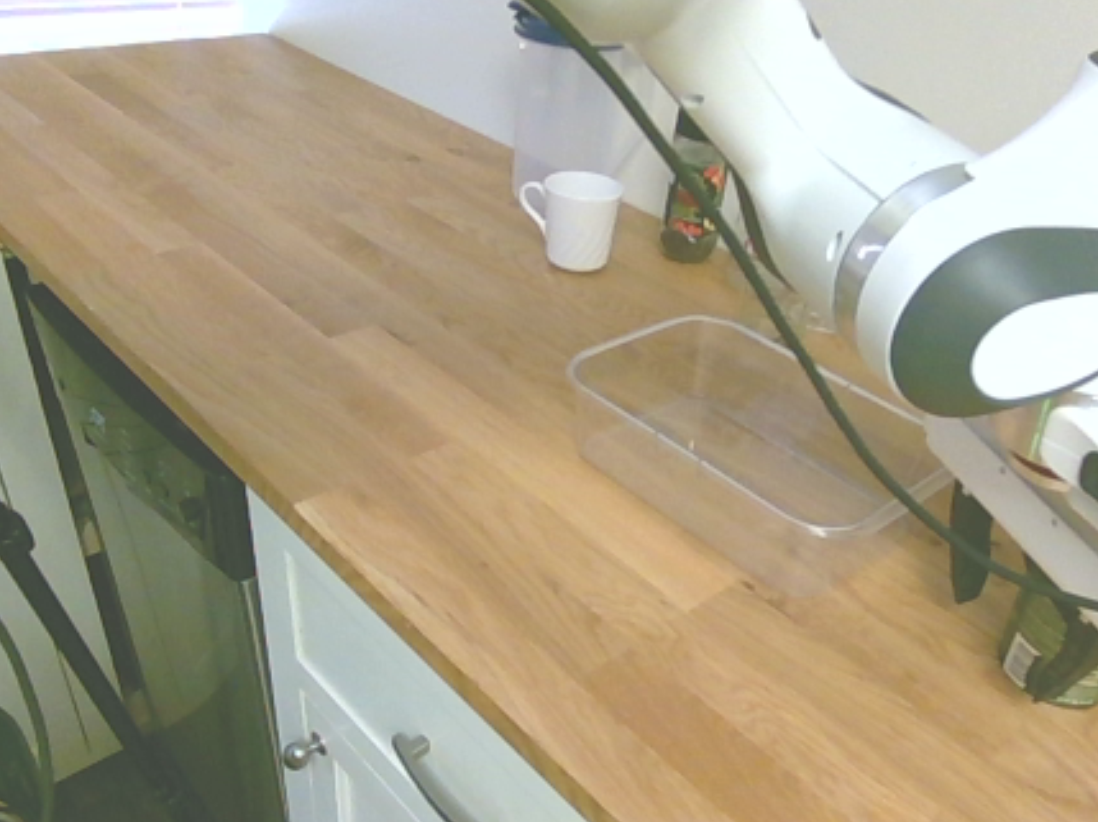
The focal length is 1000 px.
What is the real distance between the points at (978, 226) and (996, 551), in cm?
30.0
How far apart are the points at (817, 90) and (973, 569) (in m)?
0.32
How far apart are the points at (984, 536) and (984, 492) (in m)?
0.05
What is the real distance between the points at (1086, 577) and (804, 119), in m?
0.26
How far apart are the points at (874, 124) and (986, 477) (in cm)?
21.8
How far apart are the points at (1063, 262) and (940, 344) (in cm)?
5.0
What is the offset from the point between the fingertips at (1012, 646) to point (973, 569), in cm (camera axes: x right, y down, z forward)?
-2.0, -4.6, 0.8
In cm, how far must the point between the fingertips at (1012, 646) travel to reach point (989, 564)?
5.2
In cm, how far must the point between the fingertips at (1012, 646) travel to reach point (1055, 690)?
5.6
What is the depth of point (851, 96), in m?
0.44
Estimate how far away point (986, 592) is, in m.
0.64
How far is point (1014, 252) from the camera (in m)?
0.36
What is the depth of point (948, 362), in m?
0.38
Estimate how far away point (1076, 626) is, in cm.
52.7
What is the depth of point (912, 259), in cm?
38.0
